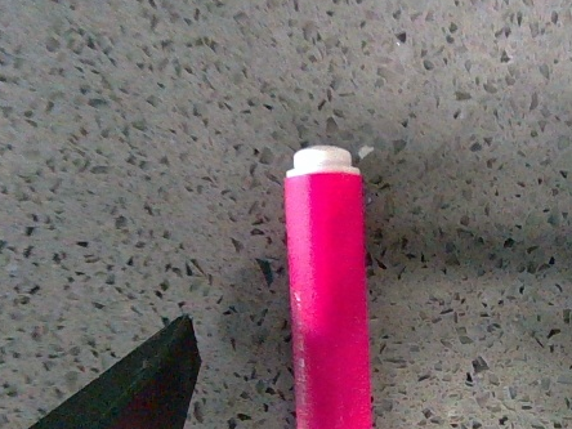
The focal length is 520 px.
Q: Which way, and how far, should the hand shift sideways to be centered on the pink pen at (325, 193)?
A: 0.6 inches to the left
Q: Using the camera on the wrist, should the hand be nudged up or down to point right at the pink pen?
Options: up | down
A: up
Q: How far does the camera sit from the pink pen?
Options: 3.7 inches | 6.3 inches | 10.6 inches
A: 3.7 inches
